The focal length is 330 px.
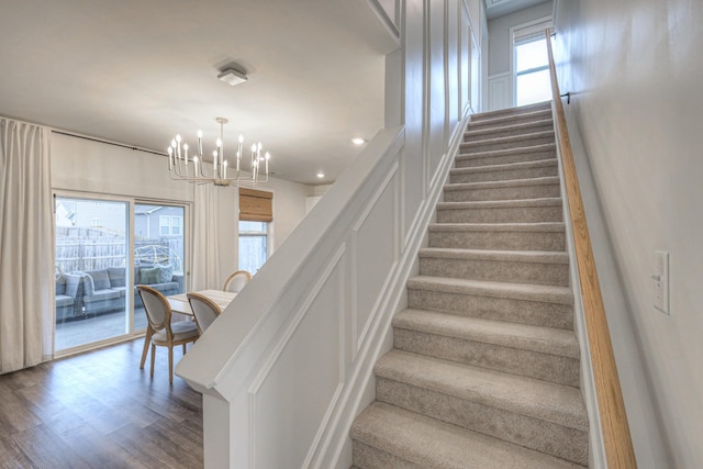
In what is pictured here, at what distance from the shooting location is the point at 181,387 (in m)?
2.98

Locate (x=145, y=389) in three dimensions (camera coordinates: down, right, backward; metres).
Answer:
(1.37, -1.83, -2.93)

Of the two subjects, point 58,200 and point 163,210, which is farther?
point 163,210

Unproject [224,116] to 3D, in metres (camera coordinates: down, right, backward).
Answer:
(-1.18, -1.27, -3.31)

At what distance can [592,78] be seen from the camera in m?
1.49

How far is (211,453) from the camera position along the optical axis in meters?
0.91

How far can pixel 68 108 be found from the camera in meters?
3.02

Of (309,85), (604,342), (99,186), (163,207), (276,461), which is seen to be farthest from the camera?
(163,207)

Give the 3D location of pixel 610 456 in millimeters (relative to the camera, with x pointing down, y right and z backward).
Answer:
(458, 534, -682)

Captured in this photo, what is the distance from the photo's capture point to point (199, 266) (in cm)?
507

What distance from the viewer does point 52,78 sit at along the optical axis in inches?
95.3

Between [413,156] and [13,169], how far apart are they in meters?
3.98

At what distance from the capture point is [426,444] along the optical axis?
1.26 metres

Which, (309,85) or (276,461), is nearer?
(276,461)

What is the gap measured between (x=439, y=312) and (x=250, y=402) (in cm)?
118

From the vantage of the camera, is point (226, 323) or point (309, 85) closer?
point (226, 323)

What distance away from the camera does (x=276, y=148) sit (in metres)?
4.62

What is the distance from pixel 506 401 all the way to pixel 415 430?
14.9 inches

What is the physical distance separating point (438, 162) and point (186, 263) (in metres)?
4.12

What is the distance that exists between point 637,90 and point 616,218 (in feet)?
1.26

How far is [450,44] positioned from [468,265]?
85.1 inches

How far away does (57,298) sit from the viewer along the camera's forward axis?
380cm

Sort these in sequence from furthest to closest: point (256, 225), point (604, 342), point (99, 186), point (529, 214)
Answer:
point (256, 225) > point (99, 186) > point (529, 214) > point (604, 342)
